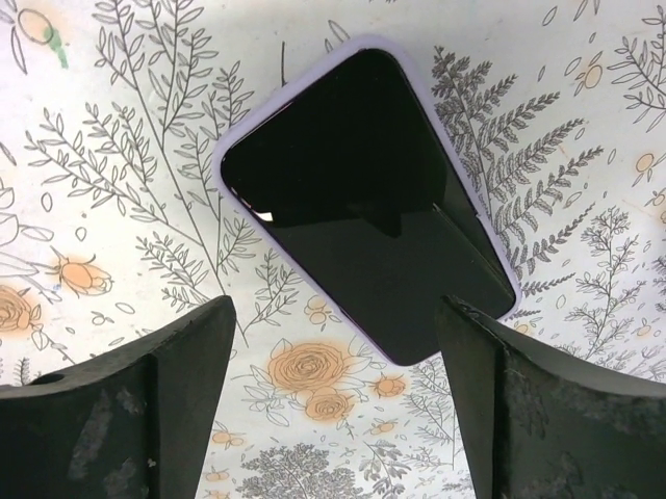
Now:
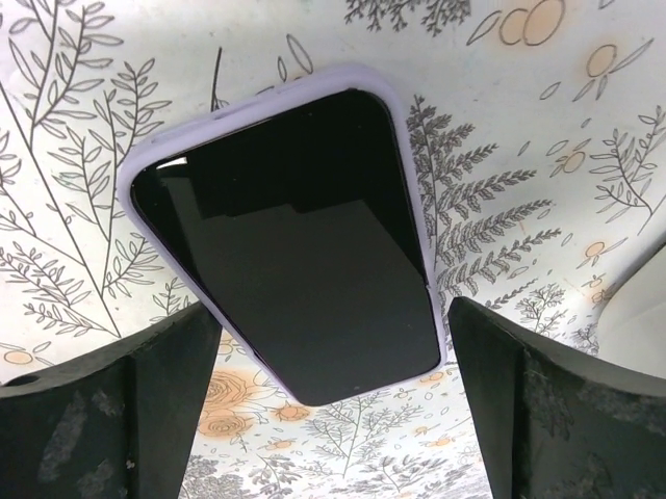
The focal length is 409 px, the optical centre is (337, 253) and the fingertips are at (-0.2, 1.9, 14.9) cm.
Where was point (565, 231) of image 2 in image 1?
[607, 147]
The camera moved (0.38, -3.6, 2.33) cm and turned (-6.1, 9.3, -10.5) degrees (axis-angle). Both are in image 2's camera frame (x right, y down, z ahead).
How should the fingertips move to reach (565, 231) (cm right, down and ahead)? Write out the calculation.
In image 1: (607, 147)
Lens distortion: small
With the camera's turn undone = (607, 147) rotated by (6.1, -9.3, 10.5) degrees = (543, 154)
Parallax in y = 154 - 231 = -77 px
Pixels from centre = 154 - 253 = -99 px
Depth = (focal length * move down - pixels from centre * move ahead) / parallax = (409 * (-3.6) - (-99) * 2.33) / (-77) = (-1472.4 - (-230.67)) / (-77) = -1241.73 / (-77) = 16.1 cm
Right of the camera = (x - centre x) * depth / focal length = (565 - 337) * 16.1 / 409 = 9.0 cm
Down from the camera = (y - centre y) * depth / focal length = (231 - 253) * 16.1 / 409 = -0.9 cm
From the fingertips = (right, down, depth) - fingertips = (9.0, -0.9, 16.1) - (-0.2, 1.9, 14.9) = (9.2, -2.8, 1.2) cm
Between the fingers? no
